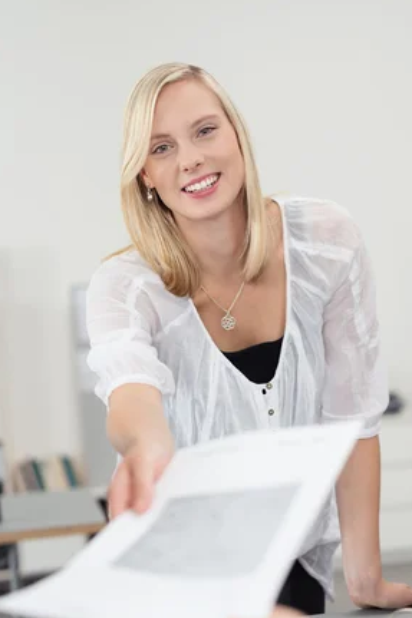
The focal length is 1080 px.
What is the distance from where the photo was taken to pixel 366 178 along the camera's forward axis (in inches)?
202

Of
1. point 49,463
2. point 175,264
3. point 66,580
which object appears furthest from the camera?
point 49,463

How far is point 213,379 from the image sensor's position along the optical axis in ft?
5.95

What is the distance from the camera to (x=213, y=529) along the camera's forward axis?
87 cm

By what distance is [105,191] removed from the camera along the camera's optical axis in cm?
497

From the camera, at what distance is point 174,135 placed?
174 cm

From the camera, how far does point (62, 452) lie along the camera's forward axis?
4975 mm

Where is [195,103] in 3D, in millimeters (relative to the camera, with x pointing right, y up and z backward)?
(-16, 331, -1743)

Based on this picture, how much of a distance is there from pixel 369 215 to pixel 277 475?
435 cm

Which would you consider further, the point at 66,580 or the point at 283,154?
the point at 283,154

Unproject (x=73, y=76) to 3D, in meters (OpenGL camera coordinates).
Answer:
(-0.60, 1.06, -4.95)

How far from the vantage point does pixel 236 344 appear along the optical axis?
187 centimetres

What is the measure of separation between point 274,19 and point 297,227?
342cm

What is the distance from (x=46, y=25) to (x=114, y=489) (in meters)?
4.22

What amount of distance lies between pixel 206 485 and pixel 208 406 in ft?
2.93

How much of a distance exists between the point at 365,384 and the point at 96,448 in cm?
301

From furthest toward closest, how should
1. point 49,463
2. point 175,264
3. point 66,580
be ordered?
1. point 49,463
2. point 175,264
3. point 66,580

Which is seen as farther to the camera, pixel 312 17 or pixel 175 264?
pixel 312 17

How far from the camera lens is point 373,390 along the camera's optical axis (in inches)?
74.7

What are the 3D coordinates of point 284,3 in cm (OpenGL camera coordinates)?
(37, 144, -509)

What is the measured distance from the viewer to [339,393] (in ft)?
6.22

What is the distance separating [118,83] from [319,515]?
11.3ft
